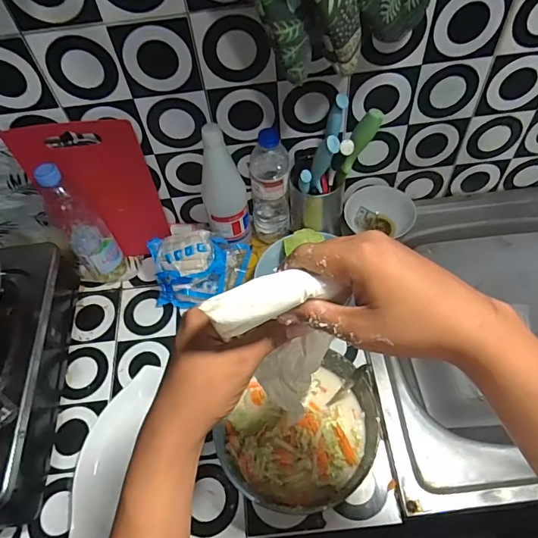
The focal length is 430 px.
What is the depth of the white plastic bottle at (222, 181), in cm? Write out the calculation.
Edge pixels: (214, 123), (230, 241)
Real span ≈ 19.1 cm
Span in the image = √((230 - 214)² + (241 - 123)²) = 119 px
Depth = focal length × real span / span in the image = 430 × 19.1 / 119 = 69.0 cm
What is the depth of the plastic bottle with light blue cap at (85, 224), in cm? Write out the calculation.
Edge pixels: (45, 163), (113, 281)
Real span ≈ 22.3 cm
Span in the image = √((113 - 45)² + (281 - 163)²) = 136 px
Depth = focal length × real span / span in the image = 430 × 22.3 / 136 = 70.5 cm
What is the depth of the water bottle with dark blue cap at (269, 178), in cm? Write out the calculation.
Edge pixels: (269, 127), (269, 245)
Real span ≈ 19.8 cm
Span in the image = 245 - 127 = 118 px
Depth = focal length × real span / span in the image = 430 × 19.8 / 118 = 72.2 cm
